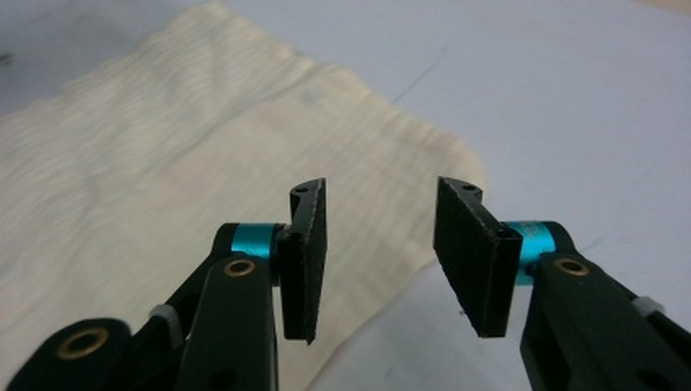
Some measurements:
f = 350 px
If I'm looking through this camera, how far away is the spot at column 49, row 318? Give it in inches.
6.7 inches.

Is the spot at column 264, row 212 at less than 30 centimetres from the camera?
Yes.

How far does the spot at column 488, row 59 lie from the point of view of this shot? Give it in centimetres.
22.4 centimetres.

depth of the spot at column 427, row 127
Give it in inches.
8.0 inches.

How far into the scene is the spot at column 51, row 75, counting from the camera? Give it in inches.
10.8 inches.

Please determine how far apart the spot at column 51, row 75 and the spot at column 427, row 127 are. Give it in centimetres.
29.1 centimetres.

